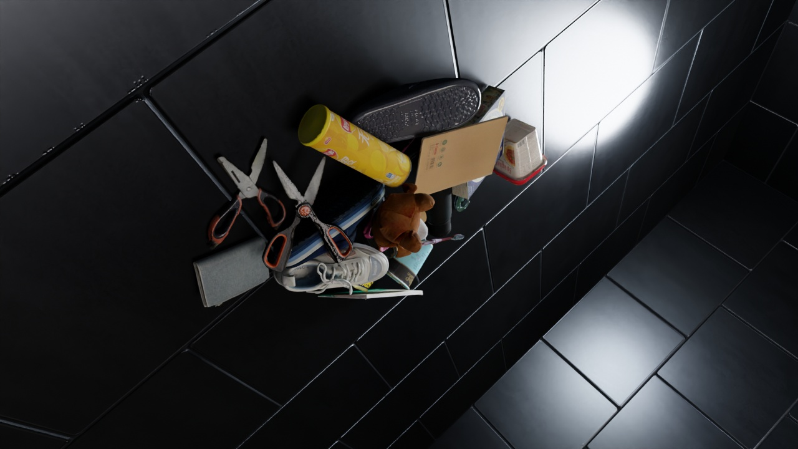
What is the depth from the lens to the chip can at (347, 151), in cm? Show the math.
Opposite edges: (301, 119), (409, 173)
Actual span parallel to the image plane ≈ 21.0 cm
Span in the image = √((409 - 301)² + (173 - 119)²) = 121 px
Focal length ≈ 570 px
Depth = focal length · actual span / span in the image = 570 · 21.0 / 121 = 98.9 cm
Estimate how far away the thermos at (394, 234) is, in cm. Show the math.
Opposite edges: (369, 232), (427, 232)
Actual span parallel to the image plane ≈ 12.9 cm
Span in the image = 427 - 369 = 58 px
Depth = focal length · actual span / span in the image = 570 · 12.9 / 58 = 126.8 cm
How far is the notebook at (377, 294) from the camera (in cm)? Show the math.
Opposite edges: (319, 297), (422, 290)
Actual span parallel to the image plane ≈ 24.3 cm
Span in the image = √((422 - 319)² + (297 - 290)²) = 103 px
Depth = focal length · actual span / span in the image = 570 · 24.3 / 103 = 134.5 cm
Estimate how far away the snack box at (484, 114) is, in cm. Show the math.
Opposite edges: (497, 87), (463, 198)
Actual span parallel to the image plane ≈ 25.4 cm
Span in the image = √((497 - 463)² + (198 - 87)²) = 116 px
Depth = focal length · actual span / span in the image = 570 · 25.4 / 116 = 124.8 cm
